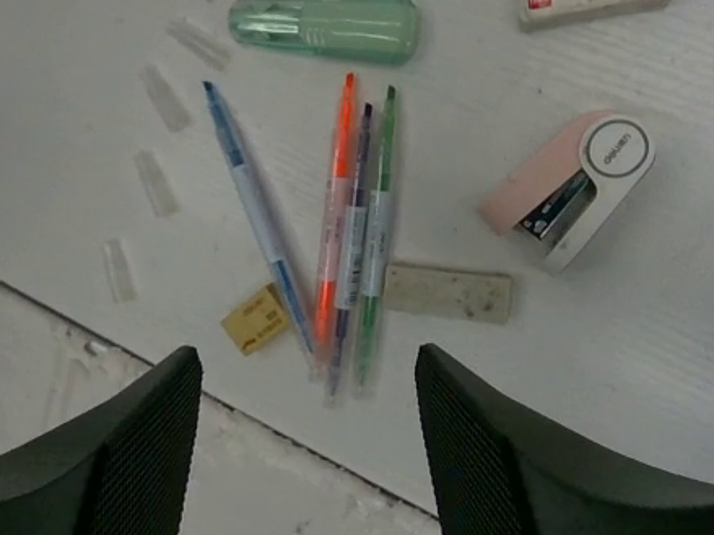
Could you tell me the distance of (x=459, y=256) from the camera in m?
0.29

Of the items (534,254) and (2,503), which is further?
(534,254)

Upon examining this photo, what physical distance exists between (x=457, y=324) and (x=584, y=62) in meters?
0.12

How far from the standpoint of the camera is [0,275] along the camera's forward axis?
0.36m

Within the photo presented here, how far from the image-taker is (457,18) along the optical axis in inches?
10.55

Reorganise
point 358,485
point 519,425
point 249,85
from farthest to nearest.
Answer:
point 358,485 → point 249,85 → point 519,425

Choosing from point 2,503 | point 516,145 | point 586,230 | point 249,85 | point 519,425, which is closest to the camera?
point 2,503

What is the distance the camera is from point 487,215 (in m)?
0.26

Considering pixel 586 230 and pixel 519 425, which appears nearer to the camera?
pixel 519 425

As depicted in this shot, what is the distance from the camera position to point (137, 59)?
1.014 ft

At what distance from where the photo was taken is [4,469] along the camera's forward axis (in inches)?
3.03

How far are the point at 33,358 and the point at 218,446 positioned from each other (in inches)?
4.87

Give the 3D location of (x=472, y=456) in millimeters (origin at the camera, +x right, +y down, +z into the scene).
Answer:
(18, 29, 100)

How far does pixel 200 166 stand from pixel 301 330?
95 mm

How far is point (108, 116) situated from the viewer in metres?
0.32

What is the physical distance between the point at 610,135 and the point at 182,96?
7.59 inches

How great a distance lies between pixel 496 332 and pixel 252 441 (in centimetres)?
13.7

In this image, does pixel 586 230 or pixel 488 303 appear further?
pixel 488 303

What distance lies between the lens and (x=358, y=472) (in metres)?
0.32

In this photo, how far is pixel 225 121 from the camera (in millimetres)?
300

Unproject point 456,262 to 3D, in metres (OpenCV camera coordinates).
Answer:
(0.044, -0.002, 0.289)

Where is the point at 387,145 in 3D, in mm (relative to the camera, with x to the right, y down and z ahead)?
(13, -54, 284)

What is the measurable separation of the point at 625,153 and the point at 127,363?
26.3cm
